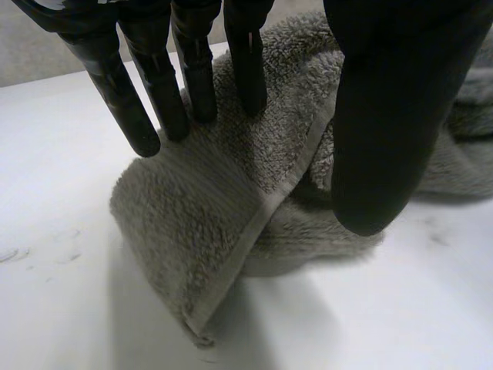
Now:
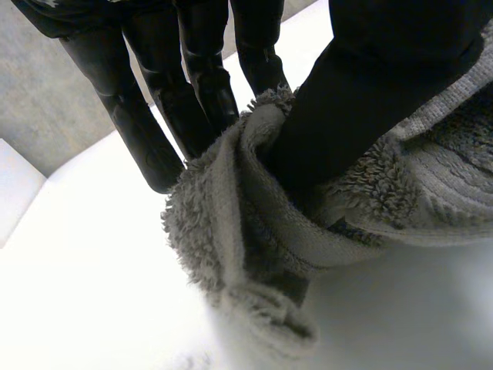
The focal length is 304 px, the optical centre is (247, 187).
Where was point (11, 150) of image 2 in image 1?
out of view
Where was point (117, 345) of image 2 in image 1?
out of view
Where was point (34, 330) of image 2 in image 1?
out of view
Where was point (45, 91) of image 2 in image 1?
out of view
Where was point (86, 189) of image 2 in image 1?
out of view
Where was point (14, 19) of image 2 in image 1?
out of view
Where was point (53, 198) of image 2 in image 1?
out of view
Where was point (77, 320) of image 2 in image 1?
out of view
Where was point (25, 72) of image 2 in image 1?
out of view
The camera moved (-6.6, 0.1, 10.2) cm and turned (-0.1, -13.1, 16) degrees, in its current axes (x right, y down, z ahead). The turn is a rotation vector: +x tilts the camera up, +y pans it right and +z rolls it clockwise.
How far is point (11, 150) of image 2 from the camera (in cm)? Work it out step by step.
In image 1: out of view, so can't triangulate
Estimated depth ≈ 56.0 cm
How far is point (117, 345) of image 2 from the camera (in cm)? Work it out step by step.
In image 1: out of view, so can't triangulate
Estimated depth ≈ 16.7 cm
